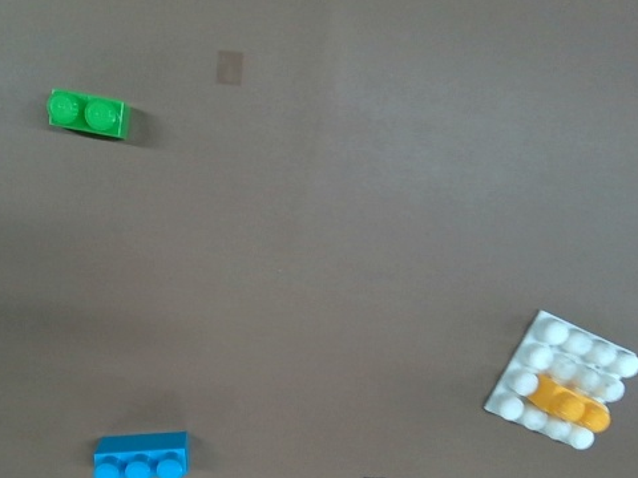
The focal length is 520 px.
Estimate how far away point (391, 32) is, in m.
0.479
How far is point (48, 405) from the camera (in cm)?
55.2
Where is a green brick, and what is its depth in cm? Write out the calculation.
Position in the image: (73, 110)
Edge pixels: (46, 105), (128, 121)
Size in the image = √((128 − 46)² + (121 − 105)²) = 84 px
Physical size ≈ 6.9 cm
Depth = focal length × physical size ÷ size in the image = 520 × 6.9 ÷ 84 = 42.7 cm
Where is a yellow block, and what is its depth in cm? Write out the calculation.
Position in the image: (554, 398)
Edge pixels: (538, 389), (608, 424)
Size in the image = √((608 − 538)² + (424 − 389)²) = 78 px
Physical size ≈ 8.3 cm
Depth = focal length × physical size ÷ size in the image = 520 × 8.3 ÷ 78 = 55.3 cm
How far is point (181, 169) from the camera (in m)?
0.500
